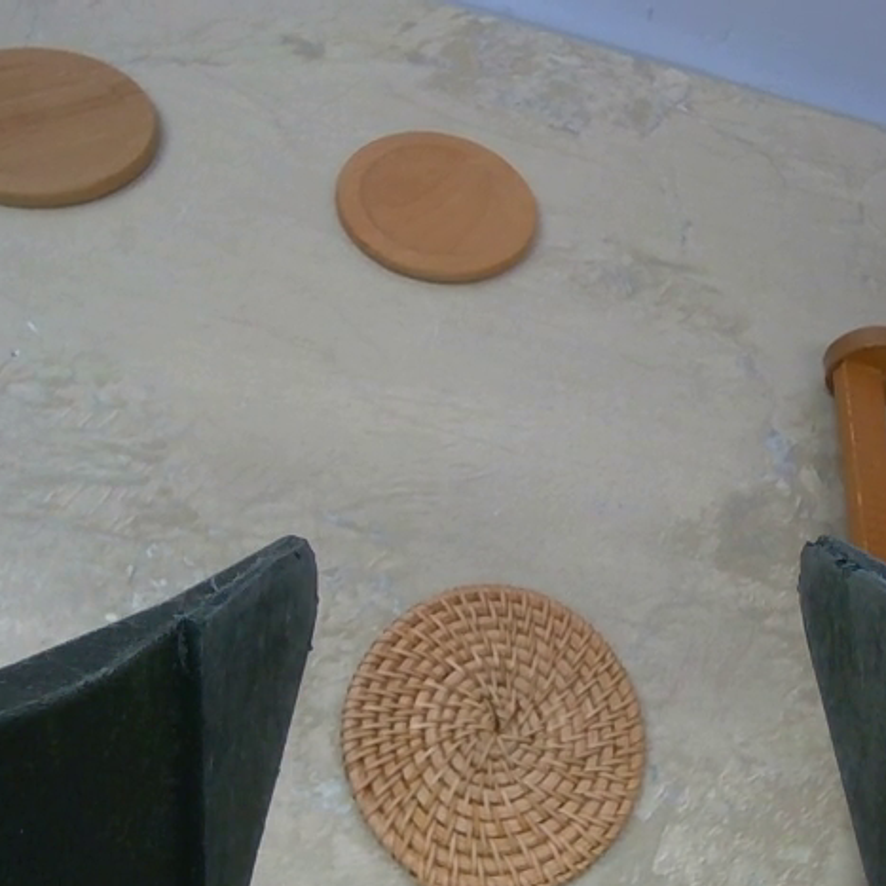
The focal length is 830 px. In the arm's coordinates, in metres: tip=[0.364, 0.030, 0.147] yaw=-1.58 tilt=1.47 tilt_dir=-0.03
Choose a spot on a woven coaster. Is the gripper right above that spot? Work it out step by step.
Woven coaster: pixel (492, 706)
Going straight down, the gripper lands at: (469, 740)
Error right in the image ≈ 0.007 m
Error up in the image ≈ 0.011 m
Image right, in the arm's axes = (cos(yaw), sin(yaw)) = (cos(-1.58), sin(-1.58)) = (-0.009, -1.000)
Image up, in the arm's axes = (-sin(yaw), cos(yaw)) = (1.000, -0.009)
Move = error right · image right + error up · image up = 0.007 · (-0.009, -1.000) + 0.011 · (1.000, -0.009) = (0.011, -0.007) m
Goal = tip + move = (0.364, 0.030) + (0.011, -0.007) = (0.375, 0.023) m
Distance to move = √(0.011² + (-0.007)²) = 0.013 m
Lined up (within 0.02 m)? 0.013 < 0.02, so yes
